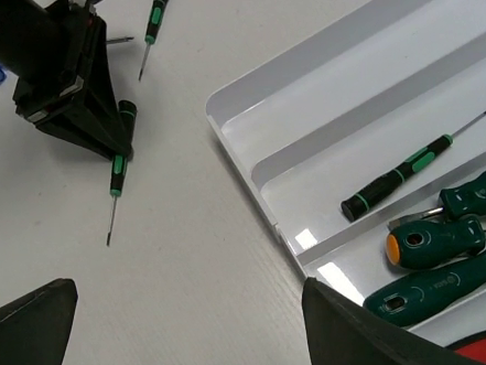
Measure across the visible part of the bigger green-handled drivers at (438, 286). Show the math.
Actual size ~ 2.5 cm
Opposite edges: (430, 270), (448, 306)
Size in pixels = sqrt((448 - 430)**2 + (306 - 270)**2) = 40 px
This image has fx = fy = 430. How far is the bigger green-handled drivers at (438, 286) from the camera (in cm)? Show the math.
Depth = focal length * actual size / size in pixels = 430 * 2.5 / 40 = 26.9 cm
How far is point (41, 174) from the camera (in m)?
0.451
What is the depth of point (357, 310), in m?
0.112
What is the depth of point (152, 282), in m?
0.372
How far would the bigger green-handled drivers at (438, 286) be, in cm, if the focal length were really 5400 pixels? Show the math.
Depth = focal length * actual size / size in pixels = 5400 * 2.5 / 40 = 337.5 cm
